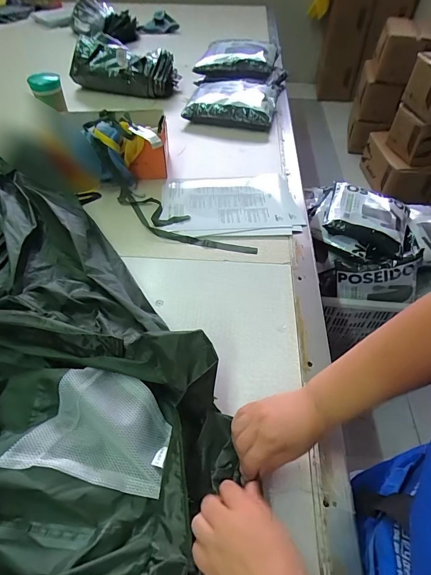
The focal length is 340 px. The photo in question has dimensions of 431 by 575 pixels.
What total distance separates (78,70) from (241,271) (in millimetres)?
1054

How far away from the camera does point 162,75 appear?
112.7 centimetres

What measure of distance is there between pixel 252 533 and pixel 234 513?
2.6 cm

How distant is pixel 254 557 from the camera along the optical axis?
302 mm

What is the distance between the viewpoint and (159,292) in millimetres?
627

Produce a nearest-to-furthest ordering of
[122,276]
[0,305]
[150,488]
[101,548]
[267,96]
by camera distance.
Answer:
[101,548]
[150,488]
[0,305]
[122,276]
[267,96]

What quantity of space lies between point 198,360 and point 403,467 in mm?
329

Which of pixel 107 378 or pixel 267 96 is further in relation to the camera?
pixel 267 96

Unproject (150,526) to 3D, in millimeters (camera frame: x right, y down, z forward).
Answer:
(-75, 276, 391)

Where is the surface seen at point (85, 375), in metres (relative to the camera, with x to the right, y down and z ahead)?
(-0.179, 0.121, 0.464)

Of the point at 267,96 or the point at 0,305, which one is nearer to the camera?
the point at 0,305

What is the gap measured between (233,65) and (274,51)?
211 mm

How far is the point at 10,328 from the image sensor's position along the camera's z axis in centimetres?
50.8

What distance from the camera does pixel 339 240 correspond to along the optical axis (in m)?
1.18

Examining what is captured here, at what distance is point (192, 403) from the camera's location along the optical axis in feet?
1.52

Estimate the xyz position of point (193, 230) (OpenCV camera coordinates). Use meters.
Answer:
(-0.048, -0.126, 0.741)

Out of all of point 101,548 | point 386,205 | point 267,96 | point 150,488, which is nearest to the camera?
point 101,548

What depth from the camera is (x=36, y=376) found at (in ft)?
1.55

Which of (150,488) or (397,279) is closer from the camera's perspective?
(150,488)

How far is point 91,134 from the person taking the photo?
75.0 centimetres

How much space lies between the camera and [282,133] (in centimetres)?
109.5

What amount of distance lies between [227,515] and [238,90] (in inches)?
47.41

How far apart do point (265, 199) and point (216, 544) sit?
0.68 metres
